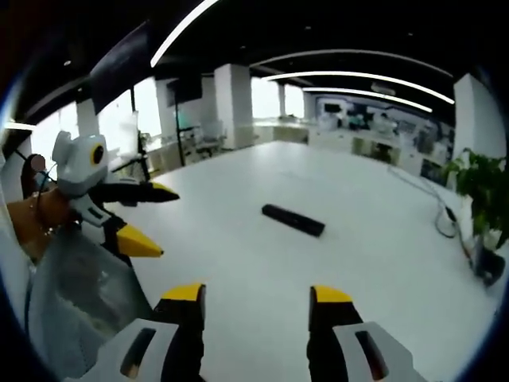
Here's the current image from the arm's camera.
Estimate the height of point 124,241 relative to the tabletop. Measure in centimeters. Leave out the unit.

14.0

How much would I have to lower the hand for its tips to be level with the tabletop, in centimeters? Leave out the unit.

11.2

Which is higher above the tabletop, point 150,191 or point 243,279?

point 150,191

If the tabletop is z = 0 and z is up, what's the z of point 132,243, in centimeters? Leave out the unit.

13.6

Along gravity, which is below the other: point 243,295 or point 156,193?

point 243,295

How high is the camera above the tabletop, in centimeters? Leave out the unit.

22.6

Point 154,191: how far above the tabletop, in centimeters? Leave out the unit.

13.6

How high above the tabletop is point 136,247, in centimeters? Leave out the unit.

13.2

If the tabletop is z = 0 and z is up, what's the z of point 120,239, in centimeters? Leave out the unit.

14.3

